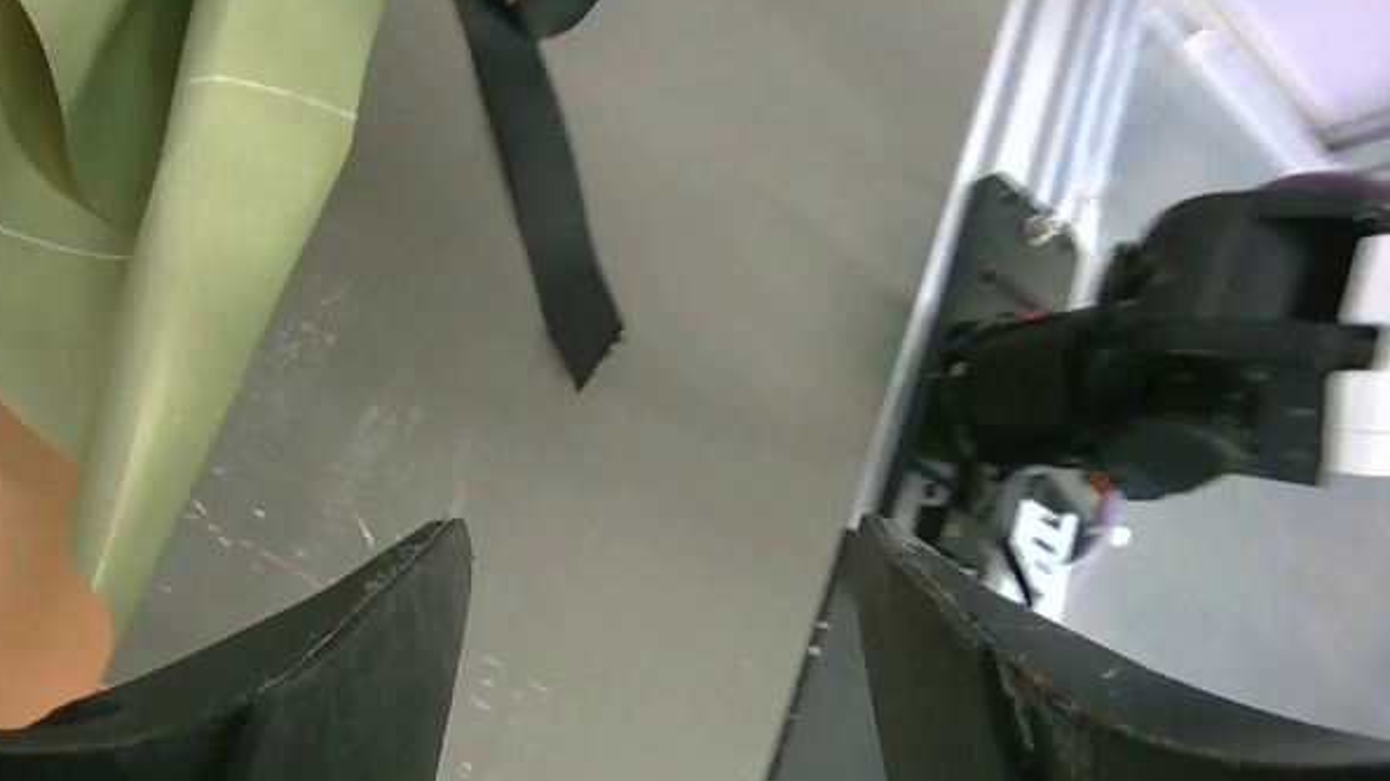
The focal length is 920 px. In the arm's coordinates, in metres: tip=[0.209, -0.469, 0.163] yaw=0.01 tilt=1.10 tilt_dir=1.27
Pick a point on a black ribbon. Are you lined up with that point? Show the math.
Black ribbon: at (516, 1)
Spot straight below the gripper: (419, 551)
Gap right in the picture ≈ 0.022 m
Gap up in the picture ≈ 0.176 m
Picture right, in the arm's axes = (cos(yaw), sin(yaw)) = (cos(0.01), sin(0.01)) = (1.000, 0.010)
Picture up, in the arm's axes = (-sin(yaw), cos(yaw)) = (-0.010, 1.000)
Move = gap right × picture right + gap up × picture up = 0.022 × (1.000, 0.010) + 0.176 × (-0.010, 1.000) = (0.020, 0.176) m
Goal = tip + move = (0.209, -0.469) + (0.020, 0.176) = (0.229, -0.293) m
Distance to move = √(0.020² + 0.176²) = 0.177 m
Lined up (within 0.02 m)? 0.177 ≥ 0.02, so no
